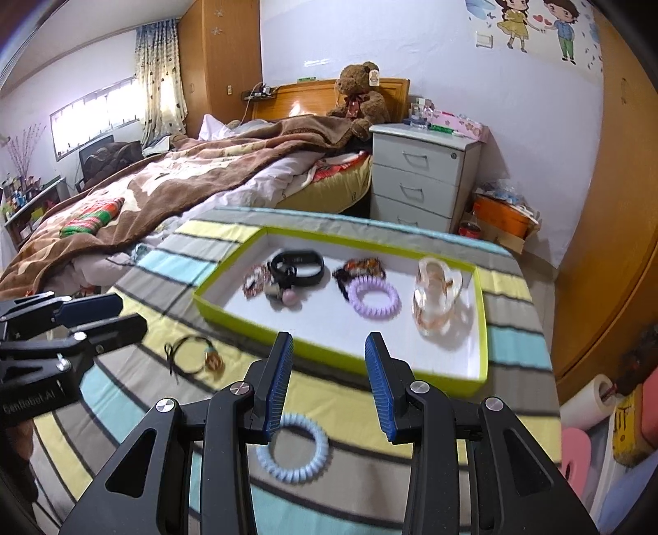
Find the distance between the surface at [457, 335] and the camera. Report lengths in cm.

22.2 cm from the camera.

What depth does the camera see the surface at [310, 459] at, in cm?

The depth is 14.6 cm.

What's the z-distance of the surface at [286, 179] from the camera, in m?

About 0.798 m.

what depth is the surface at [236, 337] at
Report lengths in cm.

Estimated at 23.0 cm.

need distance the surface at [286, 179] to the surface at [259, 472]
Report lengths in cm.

About 81.4 cm, straight-line.

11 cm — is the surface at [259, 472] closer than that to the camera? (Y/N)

N

